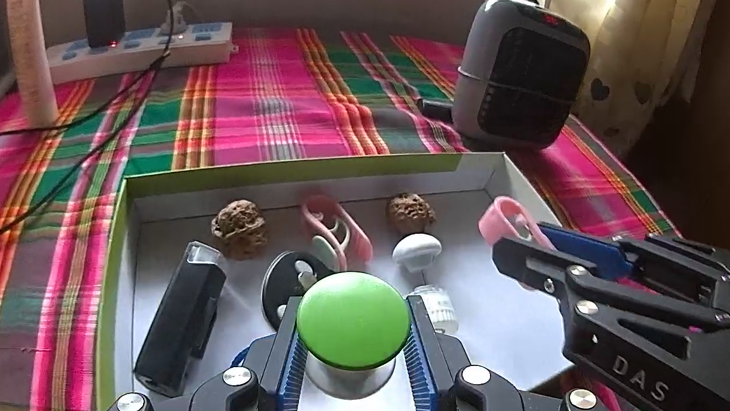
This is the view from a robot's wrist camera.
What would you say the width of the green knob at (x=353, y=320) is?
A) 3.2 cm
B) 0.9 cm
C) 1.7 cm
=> A
